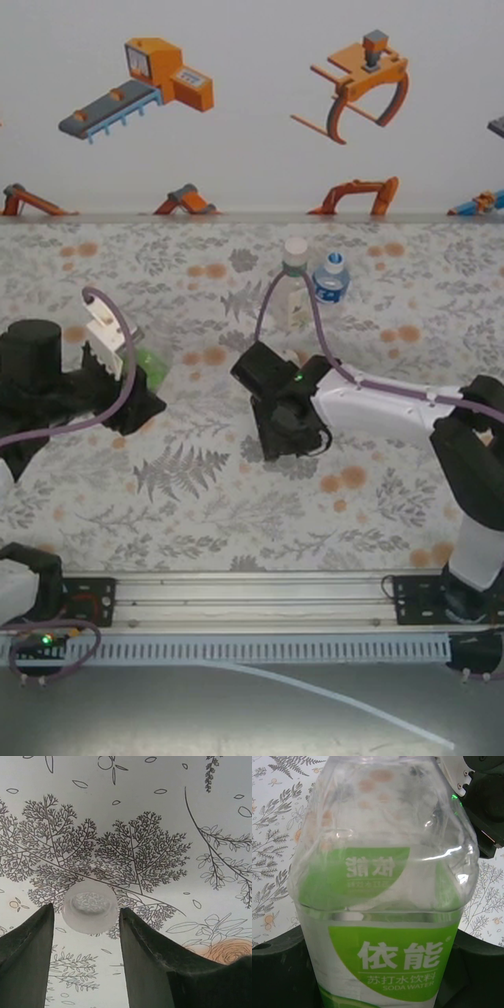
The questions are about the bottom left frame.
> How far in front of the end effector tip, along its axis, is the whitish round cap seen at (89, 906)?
9 millimeters
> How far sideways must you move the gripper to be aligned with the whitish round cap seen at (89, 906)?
right 2 millimeters
